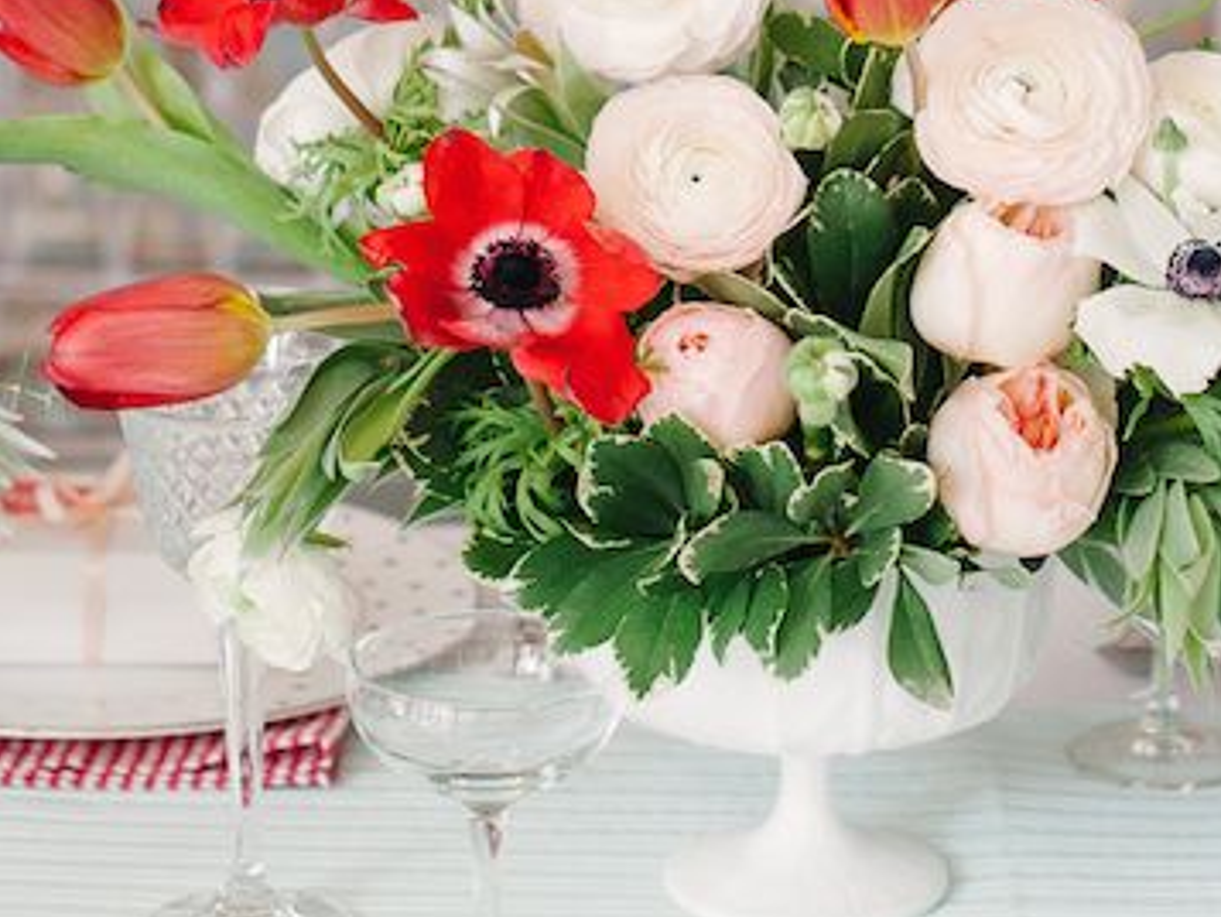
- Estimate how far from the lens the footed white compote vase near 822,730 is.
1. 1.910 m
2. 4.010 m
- 1.
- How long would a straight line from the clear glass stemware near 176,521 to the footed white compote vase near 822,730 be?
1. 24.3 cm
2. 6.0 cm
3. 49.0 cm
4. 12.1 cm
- 1.
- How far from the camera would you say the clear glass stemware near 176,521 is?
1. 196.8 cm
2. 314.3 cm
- 1.
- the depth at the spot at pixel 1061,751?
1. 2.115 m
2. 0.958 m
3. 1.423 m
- 1.
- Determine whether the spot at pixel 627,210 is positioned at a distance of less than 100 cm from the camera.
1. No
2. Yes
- 1.
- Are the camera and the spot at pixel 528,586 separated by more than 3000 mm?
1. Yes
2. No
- 2.
